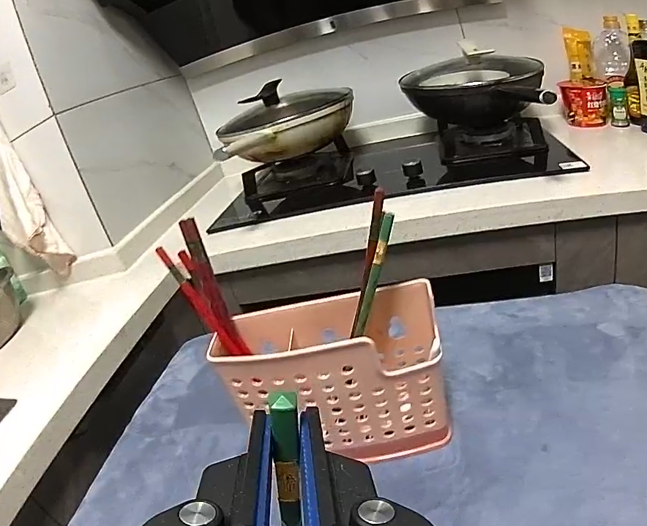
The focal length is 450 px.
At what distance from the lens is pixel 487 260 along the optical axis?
739 mm

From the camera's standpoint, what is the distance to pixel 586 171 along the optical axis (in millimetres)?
714

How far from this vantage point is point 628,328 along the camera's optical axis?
0.437 m

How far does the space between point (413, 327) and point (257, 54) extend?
3.467 ft

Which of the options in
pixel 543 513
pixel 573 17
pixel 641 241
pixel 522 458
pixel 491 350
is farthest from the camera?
pixel 573 17

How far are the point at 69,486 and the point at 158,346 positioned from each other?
0.300m

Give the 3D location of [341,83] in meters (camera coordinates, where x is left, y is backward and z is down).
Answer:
(-0.056, -1.191, -0.500)

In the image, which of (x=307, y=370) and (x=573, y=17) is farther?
(x=573, y=17)

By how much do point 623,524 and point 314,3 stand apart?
115.4 centimetres

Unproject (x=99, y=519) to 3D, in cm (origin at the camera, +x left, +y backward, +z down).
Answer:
(24.2, -39.4, 27.6)

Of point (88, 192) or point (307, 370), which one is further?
point (88, 192)

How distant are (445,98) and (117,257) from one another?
72.3 centimetres

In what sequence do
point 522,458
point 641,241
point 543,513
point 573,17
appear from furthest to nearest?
1. point 573,17
2. point 641,241
3. point 522,458
4. point 543,513

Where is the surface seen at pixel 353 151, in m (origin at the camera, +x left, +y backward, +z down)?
(-0.080, -1.167, -0.294)

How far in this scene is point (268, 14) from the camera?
3.365 feet

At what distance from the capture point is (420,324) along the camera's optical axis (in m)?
0.385

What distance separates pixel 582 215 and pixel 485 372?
0.374 m

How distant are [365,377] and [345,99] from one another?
73.6 centimetres

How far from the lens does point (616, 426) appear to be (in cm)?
33.8

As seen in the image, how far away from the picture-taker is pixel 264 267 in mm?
818

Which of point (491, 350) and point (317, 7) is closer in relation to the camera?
point (491, 350)

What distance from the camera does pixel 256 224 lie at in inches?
34.68

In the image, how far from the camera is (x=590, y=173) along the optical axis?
706mm
